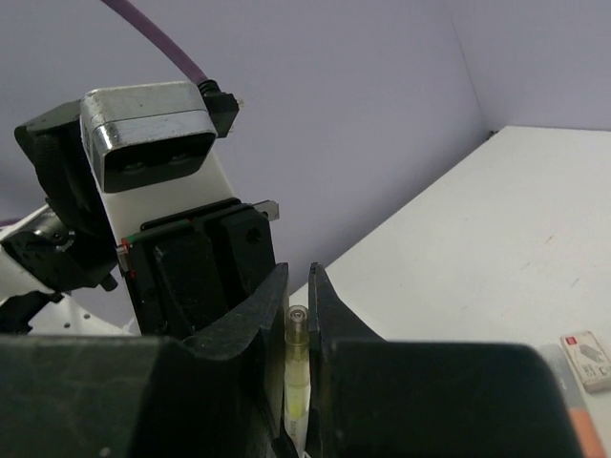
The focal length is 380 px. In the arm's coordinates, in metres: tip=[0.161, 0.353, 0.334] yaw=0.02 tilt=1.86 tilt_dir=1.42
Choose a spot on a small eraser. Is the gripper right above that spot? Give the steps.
Small eraser: at (584, 361)
Where the gripper would land: below the image
Gap right in the image ≈ 0.129 m
Gap up in the image ≈ 0.128 m
Image right, in the arm's axes = (cos(yaw), sin(yaw)) = (cos(0.02), sin(0.02)) = (1.000, 0.020)
Image up, in the arm's axes = (-sin(yaw), cos(yaw)) = (-0.020, 1.000)
Move = gap right · image right + gap up · image up = 0.129 · (1.000, 0.020) + 0.128 · (-0.020, 1.000) = (0.126, 0.131) m
Target = tip + move = (0.161, 0.353) + (0.126, 0.131) = (0.287, 0.484) m
Length of the move = √(0.126² + 0.131²) = 0.182 m
Lined up (within 0.02 m)? 0.182 ≥ 0.02, so no
